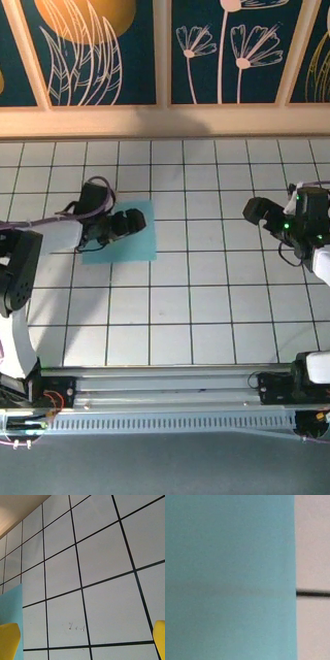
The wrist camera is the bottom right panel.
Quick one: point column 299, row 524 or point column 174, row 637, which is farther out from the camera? Point column 299, row 524.
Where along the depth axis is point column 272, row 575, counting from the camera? 0.138 meters from the camera.
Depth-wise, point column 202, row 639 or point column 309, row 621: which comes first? Point column 202, row 639 is closer.
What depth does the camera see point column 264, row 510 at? The camera is 0.137 meters from point column 264, row 510.
